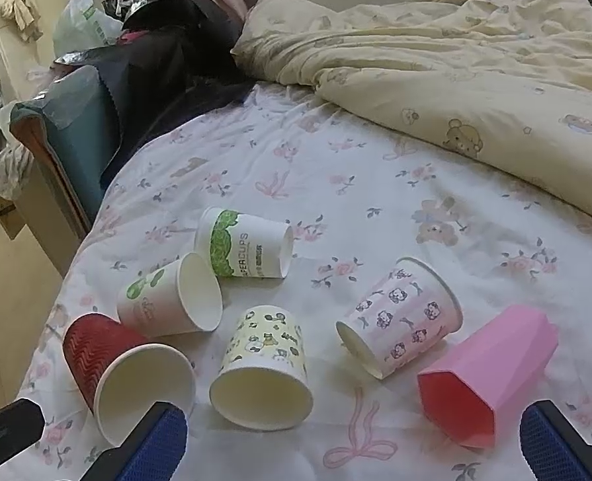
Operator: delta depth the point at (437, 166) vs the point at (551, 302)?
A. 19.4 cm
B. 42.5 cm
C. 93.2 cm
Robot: A. 19.4 cm
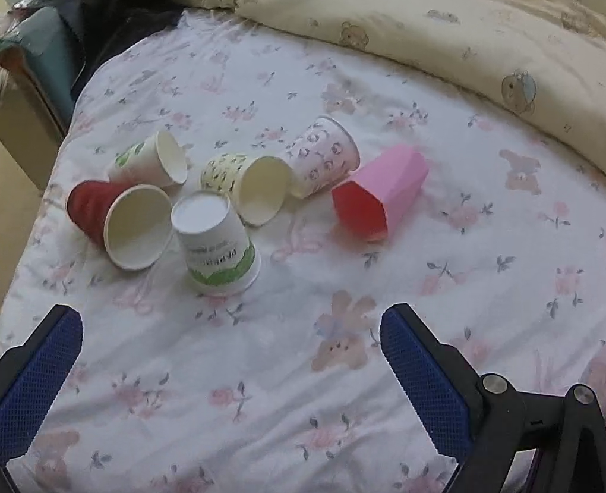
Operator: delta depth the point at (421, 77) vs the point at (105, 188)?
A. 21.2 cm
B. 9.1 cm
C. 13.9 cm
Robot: C. 13.9 cm
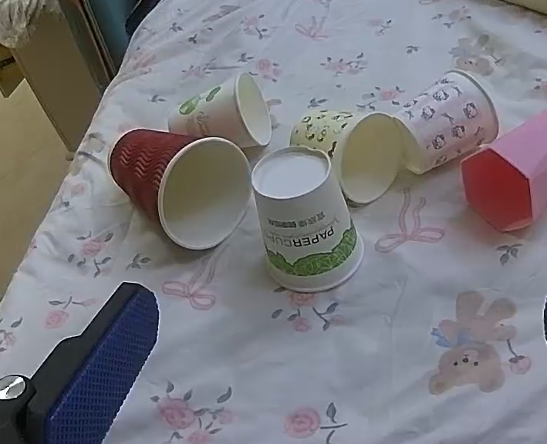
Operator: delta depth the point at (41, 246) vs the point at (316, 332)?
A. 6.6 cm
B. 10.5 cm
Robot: B. 10.5 cm
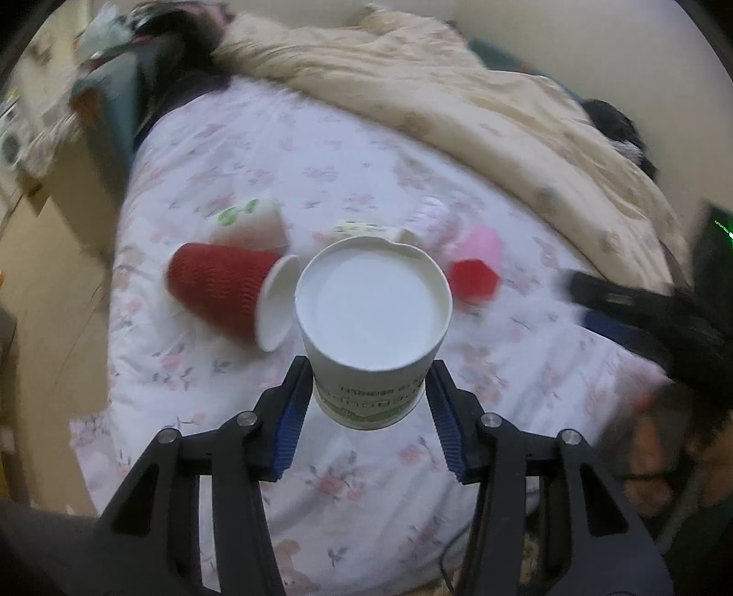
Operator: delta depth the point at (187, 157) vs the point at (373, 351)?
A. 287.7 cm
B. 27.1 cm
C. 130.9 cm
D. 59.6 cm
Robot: B. 27.1 cm
